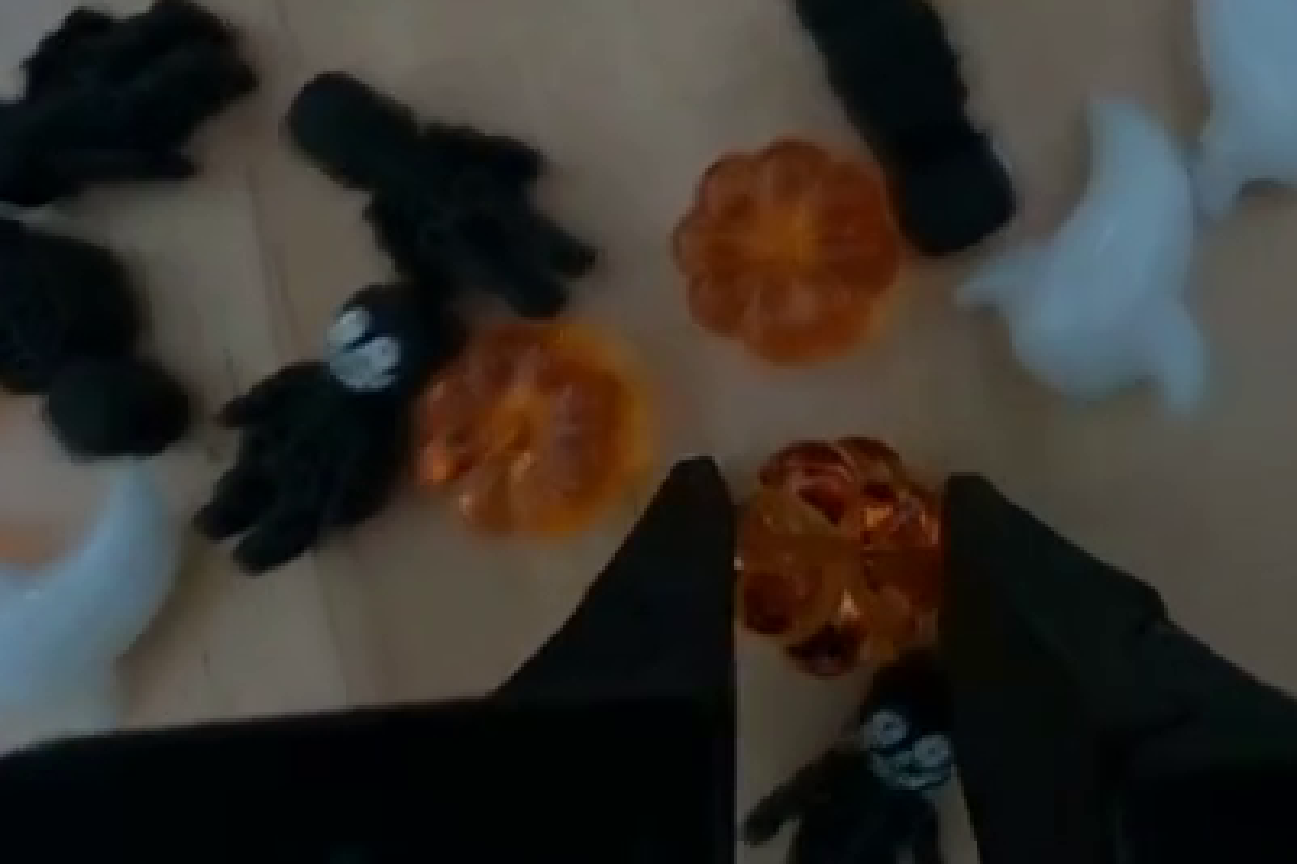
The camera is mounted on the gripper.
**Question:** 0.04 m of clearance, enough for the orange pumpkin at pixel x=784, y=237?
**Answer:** yep

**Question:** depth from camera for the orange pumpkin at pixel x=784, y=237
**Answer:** 11.0 cm

